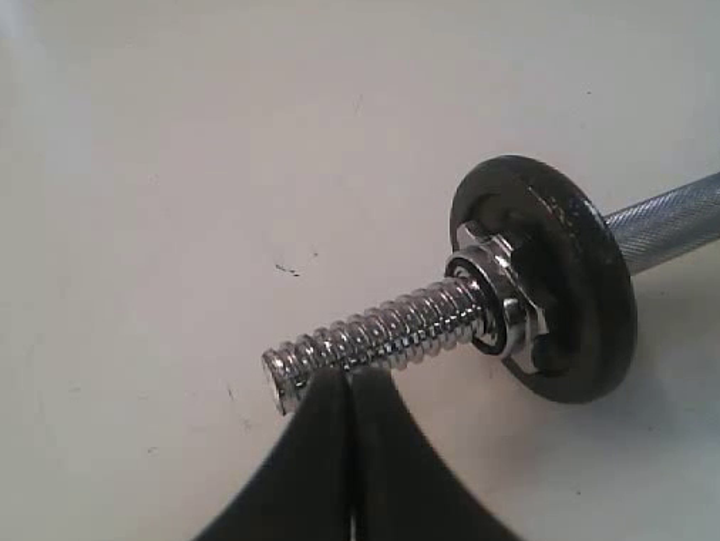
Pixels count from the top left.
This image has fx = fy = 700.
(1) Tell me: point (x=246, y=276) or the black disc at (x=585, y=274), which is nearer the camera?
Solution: black disc at (x=585, y=274)
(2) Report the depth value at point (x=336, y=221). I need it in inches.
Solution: 12.7
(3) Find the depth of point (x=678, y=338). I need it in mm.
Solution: 274
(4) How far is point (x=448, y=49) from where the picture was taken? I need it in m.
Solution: 0.452
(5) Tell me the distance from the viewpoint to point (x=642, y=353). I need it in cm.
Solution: 26.8
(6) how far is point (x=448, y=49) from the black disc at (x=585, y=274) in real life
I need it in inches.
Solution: 11.5
